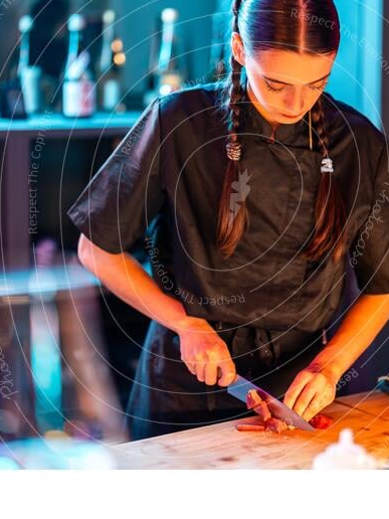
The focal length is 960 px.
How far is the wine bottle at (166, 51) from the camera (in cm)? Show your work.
Edge pixels: (165, 8), (170, 93)
True size: about 18.6 cm
Apparent size = sqrt((170 - 165)^2 + (93 - 8)^2) = 85 px
Distance from the camera = focal length * true size / apparent size = 960 * 18.6 / 85 = 210.1 cm
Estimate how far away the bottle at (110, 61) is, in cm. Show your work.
Edge pixels: (112, 9), (109, 112)
True size: about 21.8 cm
Apparent size = sqrt((112 - 109)^2 + (112 - 9)^2) = 103 px
Distance from the camera = focal length * true size / apparent size = 960 * 21.8 / 103 = 203.2 cm
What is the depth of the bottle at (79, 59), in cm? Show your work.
Edge pixels: (79, 13), (78, 117)
True size: about 21.0 cm
Apparent size = sqrt((79 - 78)^2 + (117 - 13)^2) = 104 px
Distance from the camera = focal length * true size / apparent size = 960 * 21.0 / 104 = 193.8 cm
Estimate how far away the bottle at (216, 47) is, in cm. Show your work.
Edge pixels: (220, 12), (216, 81)
True size: about 15.3 cm
Apparent size = sqrt((220 - 216)^2 + (81 - 12)^2) = 69 px
Distance from the camera = focal length * true size / apparent size = 960 * 15.3 / 69 = 212.9 cm
